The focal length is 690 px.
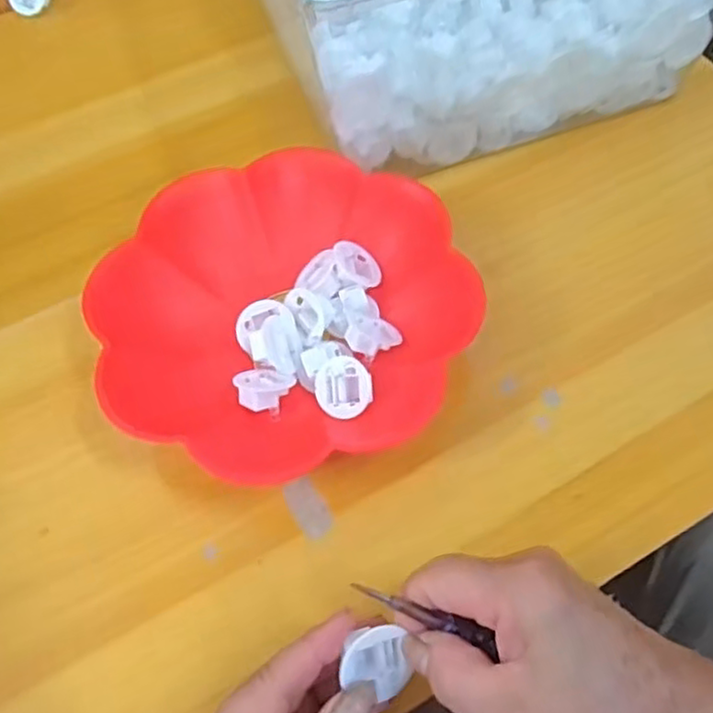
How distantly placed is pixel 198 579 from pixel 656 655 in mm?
210

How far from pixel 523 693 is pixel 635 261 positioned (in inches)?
11.34

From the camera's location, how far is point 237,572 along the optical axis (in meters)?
0.34

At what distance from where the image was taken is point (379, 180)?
402 mm

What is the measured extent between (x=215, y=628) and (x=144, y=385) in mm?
125

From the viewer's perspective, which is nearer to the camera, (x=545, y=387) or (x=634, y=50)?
(x=545, y=387)

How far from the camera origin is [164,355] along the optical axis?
37.4 centimetres

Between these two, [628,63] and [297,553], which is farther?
[628,63]

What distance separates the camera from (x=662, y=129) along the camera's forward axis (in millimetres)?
469

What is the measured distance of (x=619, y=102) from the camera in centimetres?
46.9

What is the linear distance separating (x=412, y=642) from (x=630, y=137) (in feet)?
1.22

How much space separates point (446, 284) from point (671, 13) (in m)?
0.22

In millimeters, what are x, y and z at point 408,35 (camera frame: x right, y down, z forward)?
(35, -207, 455)

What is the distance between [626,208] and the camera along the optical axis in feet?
1.46

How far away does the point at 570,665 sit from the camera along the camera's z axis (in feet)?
0.73

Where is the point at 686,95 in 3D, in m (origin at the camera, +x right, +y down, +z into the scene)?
(0.232, -0.182, 0.477)

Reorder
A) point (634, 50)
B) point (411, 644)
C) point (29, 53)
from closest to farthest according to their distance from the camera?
point (411, 644) < point (634, 50) < point (29, 53)

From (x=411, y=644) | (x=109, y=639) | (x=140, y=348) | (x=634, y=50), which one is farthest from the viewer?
(x=634, y=50)

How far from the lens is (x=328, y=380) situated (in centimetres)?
36.9

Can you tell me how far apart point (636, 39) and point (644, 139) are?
68 millimetres

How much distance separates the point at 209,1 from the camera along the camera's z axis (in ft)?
1.82

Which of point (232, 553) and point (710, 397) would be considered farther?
point (710, 397)

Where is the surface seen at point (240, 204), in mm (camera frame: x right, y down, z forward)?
(-69, -90, 421)
